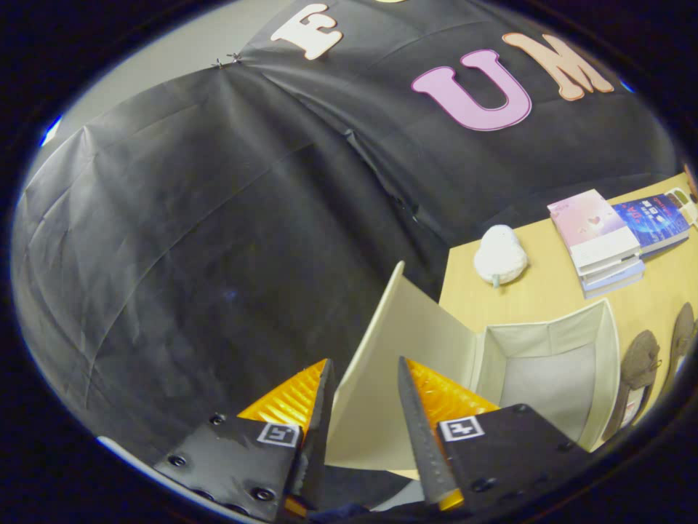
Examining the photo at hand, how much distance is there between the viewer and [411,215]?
2.815ft

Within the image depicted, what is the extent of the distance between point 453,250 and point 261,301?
67.2 cm

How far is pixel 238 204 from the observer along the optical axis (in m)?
0.457

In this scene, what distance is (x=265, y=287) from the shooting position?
18.11 inches

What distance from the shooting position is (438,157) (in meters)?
0.690

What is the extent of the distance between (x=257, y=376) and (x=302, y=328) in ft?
0.515

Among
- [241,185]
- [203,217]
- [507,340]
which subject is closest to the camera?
[507,340]

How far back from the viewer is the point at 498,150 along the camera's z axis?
57.2cm

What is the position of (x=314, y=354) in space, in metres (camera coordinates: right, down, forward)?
(-0.080, 0.233, 0.490)

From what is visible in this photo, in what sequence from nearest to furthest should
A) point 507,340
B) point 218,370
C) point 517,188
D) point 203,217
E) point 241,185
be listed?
point 507,340 < point 218,370 < point 203,217 < point 241,185 < point 517,188

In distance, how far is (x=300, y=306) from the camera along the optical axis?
50.1 centimetres

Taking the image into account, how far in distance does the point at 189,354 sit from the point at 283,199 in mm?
426

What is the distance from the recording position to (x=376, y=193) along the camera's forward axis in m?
0.758

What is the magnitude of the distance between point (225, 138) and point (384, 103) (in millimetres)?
502

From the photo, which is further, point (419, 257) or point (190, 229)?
point (419, 257)

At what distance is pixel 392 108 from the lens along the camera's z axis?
0.612 metres

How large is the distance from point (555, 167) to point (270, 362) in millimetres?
1021

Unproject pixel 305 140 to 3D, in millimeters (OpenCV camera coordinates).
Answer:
(-131, -403, 602)

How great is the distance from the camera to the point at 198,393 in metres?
0.314

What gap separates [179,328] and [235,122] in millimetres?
565

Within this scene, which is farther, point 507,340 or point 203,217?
point 203,217

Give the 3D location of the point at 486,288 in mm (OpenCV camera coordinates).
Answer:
(363, 78, 556)

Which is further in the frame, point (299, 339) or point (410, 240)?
point (410, 240)
